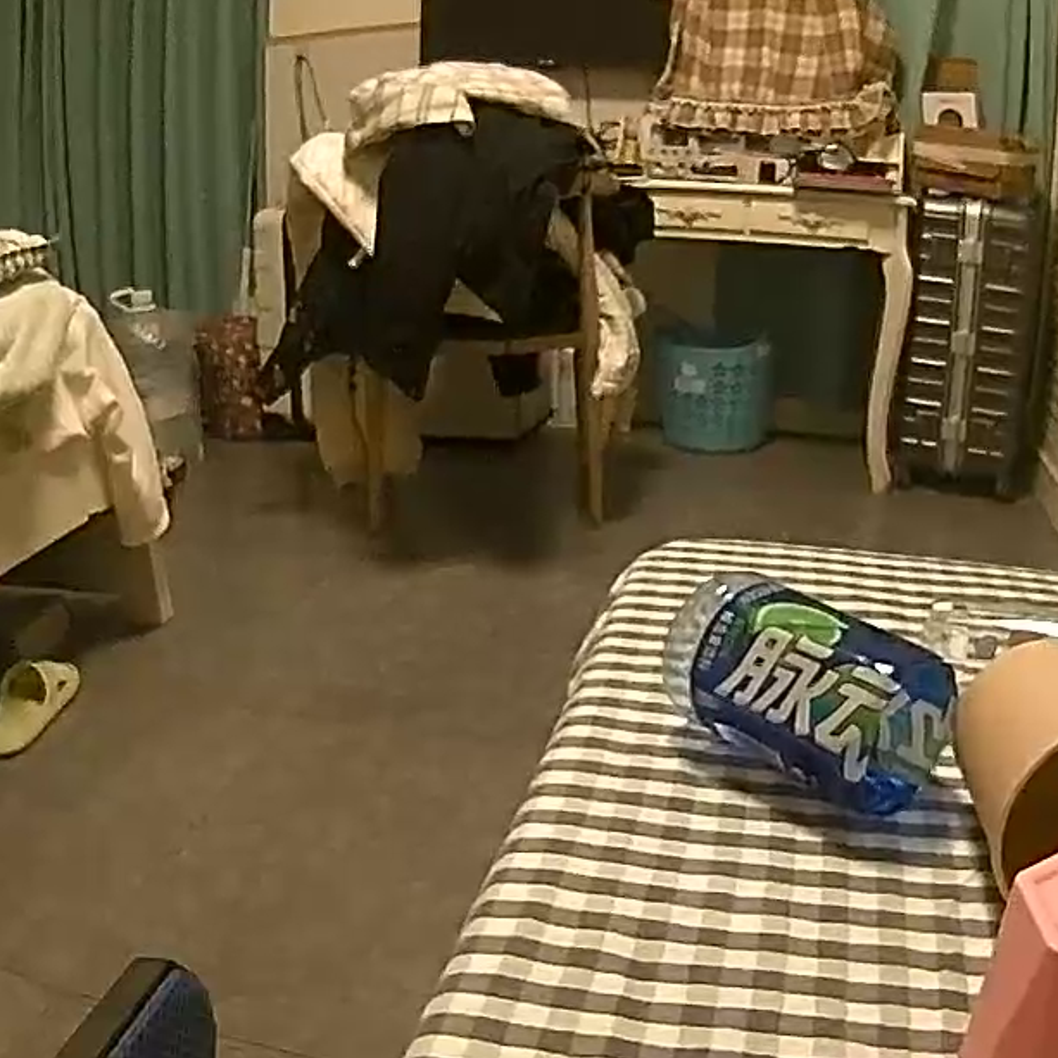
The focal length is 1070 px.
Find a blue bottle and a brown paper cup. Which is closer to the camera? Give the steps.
Blue bottle: pixel (817, 691), depth: about 38.8 cm
Brown paper cup: pixel (1055, 737), depth: about 31.2 cm
Comparison: 31.2 < 38.8
Answer: brown paper cup
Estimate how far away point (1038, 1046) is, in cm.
20.5
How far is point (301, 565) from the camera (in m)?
1.924
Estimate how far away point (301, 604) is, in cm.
176.7
